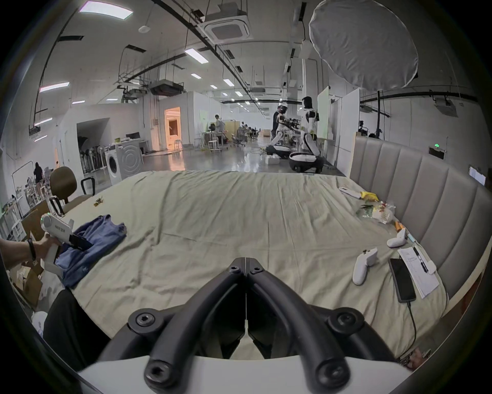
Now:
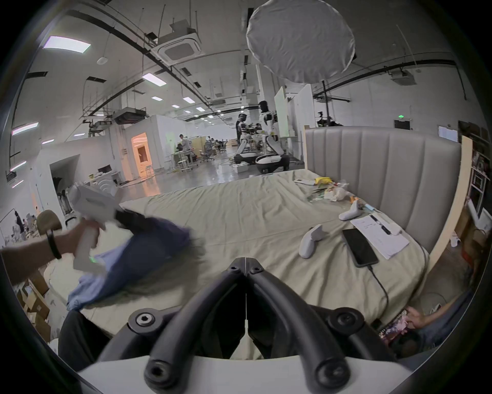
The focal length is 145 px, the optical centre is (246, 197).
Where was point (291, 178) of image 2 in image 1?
[335, 185]
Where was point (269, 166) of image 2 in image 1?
[302, 164]
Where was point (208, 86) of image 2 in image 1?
[250, 72]
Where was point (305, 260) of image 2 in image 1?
[357, 287]
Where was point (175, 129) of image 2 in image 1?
[210, 108]
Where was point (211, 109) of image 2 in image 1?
[249, 95]
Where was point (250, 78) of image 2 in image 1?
[294, 72]
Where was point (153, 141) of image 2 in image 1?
[186, 117]
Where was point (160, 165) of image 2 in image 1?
[189, 141]
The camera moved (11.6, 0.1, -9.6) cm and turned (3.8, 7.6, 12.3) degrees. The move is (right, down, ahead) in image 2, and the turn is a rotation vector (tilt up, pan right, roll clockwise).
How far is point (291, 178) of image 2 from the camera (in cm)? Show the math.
Same point in image 1: (335, 185)
Lens distortion: too large to triangulate
Depth ≈ 98.6 cm
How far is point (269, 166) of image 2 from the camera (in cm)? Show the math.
Same point in image 1: (302, 164)
Lens distortion: small
Without the rotation = (302, 164) rotated by (-3.8, -7.6, -12.3) degrees = (274, 166)
Parallax in x = 274 − 269 = 5 px, too small to triangulate
Depth ≈ 286.6 cm
